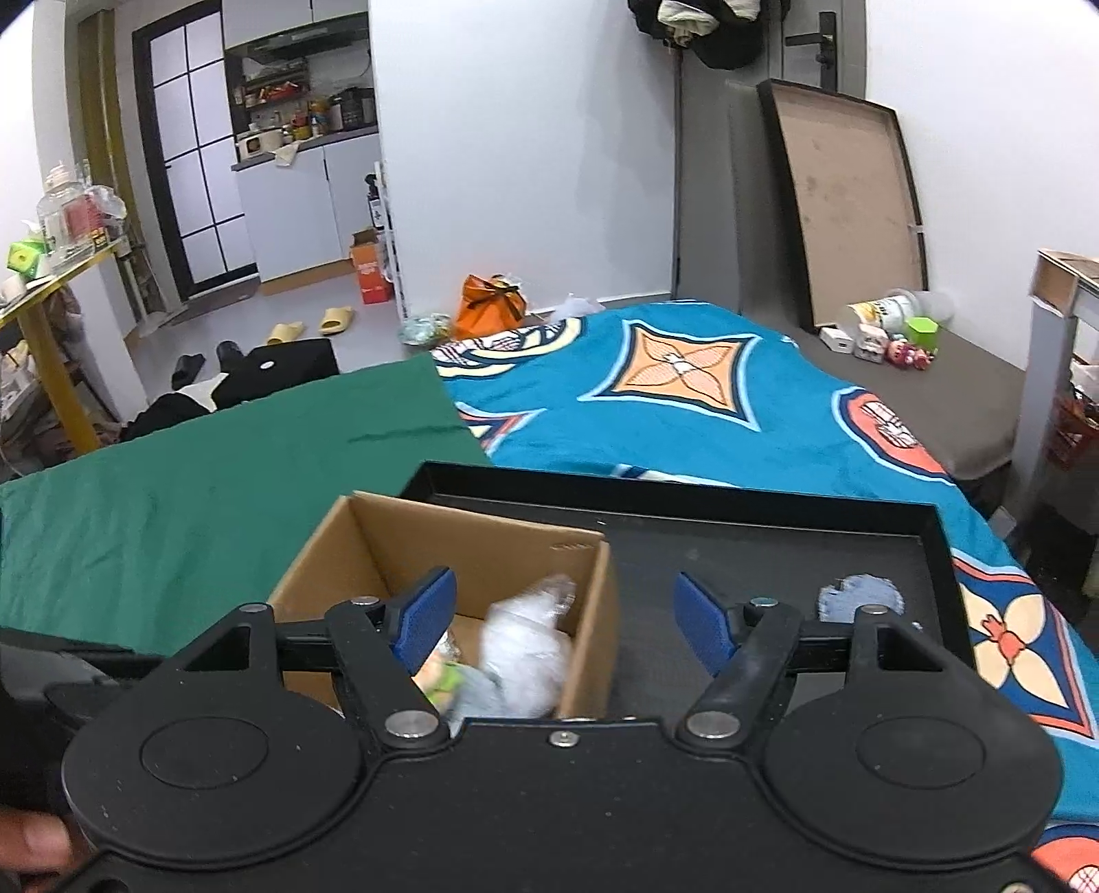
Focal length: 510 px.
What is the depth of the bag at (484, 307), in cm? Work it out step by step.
True size ~ 18.6 cm
Edges: (459, 307), (526, 307)
Size in the image = 526 - 459 = 67 px
Depth = focal length * true size / size in the image = 510 * 18.6 / 67 = 141.6 cm
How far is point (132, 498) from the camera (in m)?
0.42
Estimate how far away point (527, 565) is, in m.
0.25
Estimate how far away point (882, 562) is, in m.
0.30
